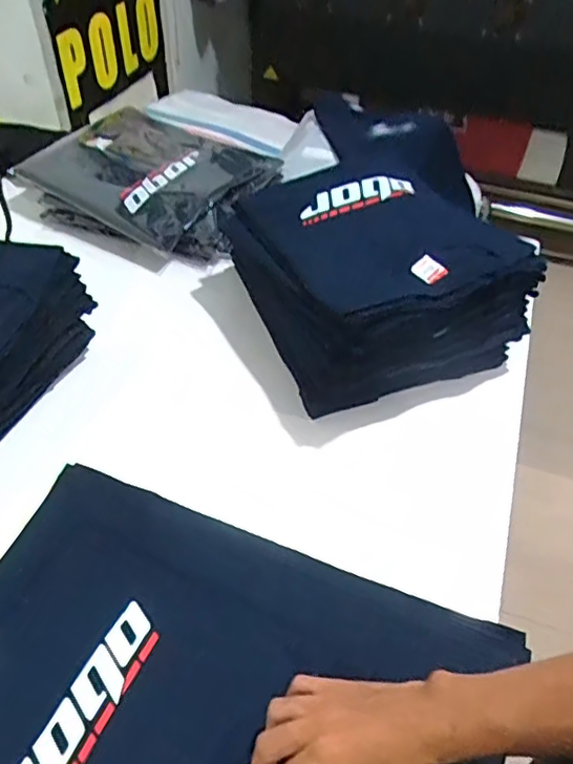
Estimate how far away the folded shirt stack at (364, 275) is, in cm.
81.7
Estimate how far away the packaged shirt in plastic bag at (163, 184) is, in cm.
102.6
